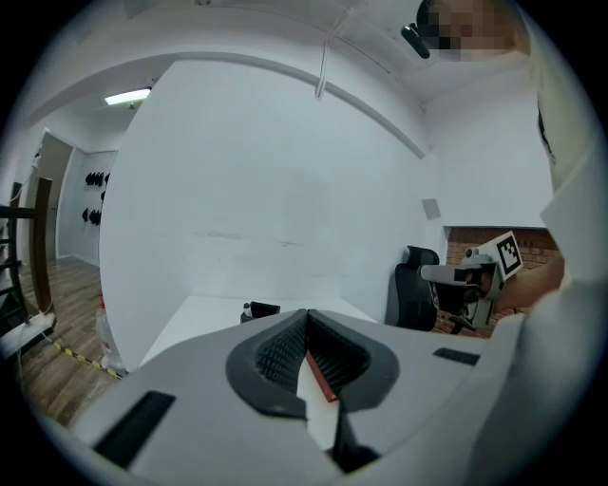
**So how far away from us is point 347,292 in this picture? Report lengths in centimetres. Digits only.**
81.7

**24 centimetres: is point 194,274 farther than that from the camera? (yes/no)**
Yes.

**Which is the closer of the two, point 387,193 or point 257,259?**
point 257,259

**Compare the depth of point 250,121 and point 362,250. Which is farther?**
point 362,250

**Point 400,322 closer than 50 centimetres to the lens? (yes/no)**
No.

